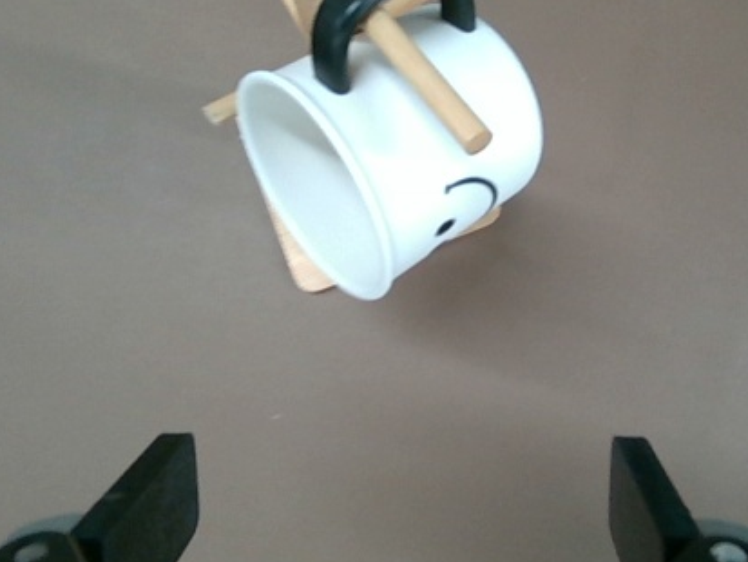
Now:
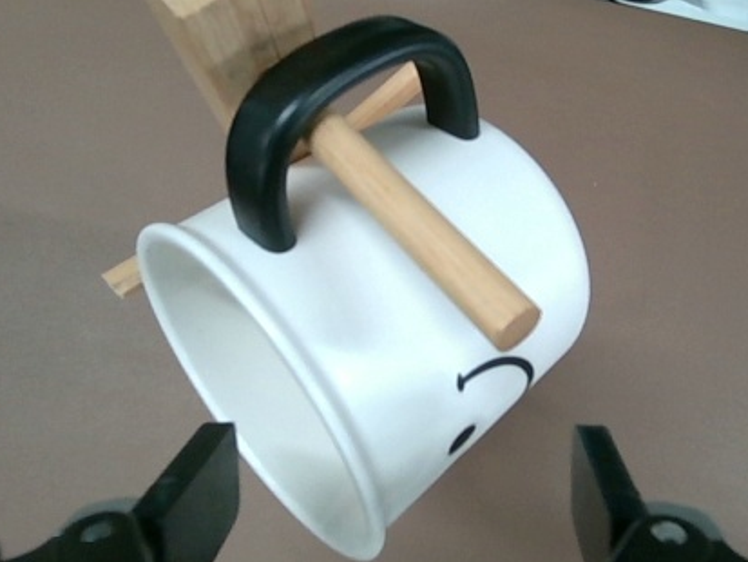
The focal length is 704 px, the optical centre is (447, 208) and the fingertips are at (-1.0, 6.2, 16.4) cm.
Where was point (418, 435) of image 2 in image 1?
[418, 214]
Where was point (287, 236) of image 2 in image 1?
[345, 84]
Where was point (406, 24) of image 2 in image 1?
out of view
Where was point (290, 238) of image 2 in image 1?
[347, 86]
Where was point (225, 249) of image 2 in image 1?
[307, 89]
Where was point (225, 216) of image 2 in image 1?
[305, 69]
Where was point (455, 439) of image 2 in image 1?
[441, 225]
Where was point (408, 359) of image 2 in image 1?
[414, 167]
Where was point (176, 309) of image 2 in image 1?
[259, 130]
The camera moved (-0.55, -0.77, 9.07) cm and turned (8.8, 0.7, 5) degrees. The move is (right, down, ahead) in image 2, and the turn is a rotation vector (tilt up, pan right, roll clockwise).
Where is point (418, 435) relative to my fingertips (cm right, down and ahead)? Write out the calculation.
In image 1: (418, 214)
Lens distortion: small
Corrected for the turn = (418, 214) rotated by (-8.8, -0.7, -5) degrees = (414, 326)
Shift in y = 326 - 435 = -109 px
Pixels from centre = 326 - 208 = 118 px
Depth = (focal length · move down - pixels from centre · move ahead) / shift = (704 · (-0.77) - 118 · 9.07) / (-109) = (-542.08 - 1070.26) / (-109) = -1612.34 / (-109) = 14.8 cm
Right of the camera = (x - centre x) · depth / focal length = (418 - 447) · 14.8 / 704 = -0.6 cm
Down from the camera = (y - centre y) · depth / focal length = (435 - 208) · 14.8 / 704 = 4.8 cm
Offset = (right, down, depth) - fingertips = (-0.6, 4.8, 14.8) - (-1.0, 6.2, 16.4) = (0.4, -1.4, -1.6) cm
If I closed now, would that point be between the fingertips? maybe
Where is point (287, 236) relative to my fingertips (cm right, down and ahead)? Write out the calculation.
In image 1: (345, 84)
Lens distortion: small
Corrected for the turn = (345, 84) rotated by (-8.8, -0.7, -5) degrees = (332, 203)
Shift in x = 332 - 287 = 45 px
Pixels from centre = 332 - 447 = -115 px
Depth = (focal length · move right - pixels from centre · move ahead) / shift = (704 · (-0.55) - (-115) · 9.07) / 45 = (-387.2 - (-1043.05)) / 45 = 655.85 / 45 = 14.6 cm
Right of the camera = (x - centre x) · depth / focal length = (287 - 447) · 14.6 / 704 = -3.3 cm
Down from the camera = (y - centre y) · depth / focal length = (236 - 208) · 14.6 / 704 = 0.6 cm
Offset = (right, down, depth) - fingertips = (-3.3, 0.6, 14.6) - (-1.0, 6.2, 16.4) = (-2.3, -5.6, -1.8) cm
If I closed now, would that point be between the fingertips? no
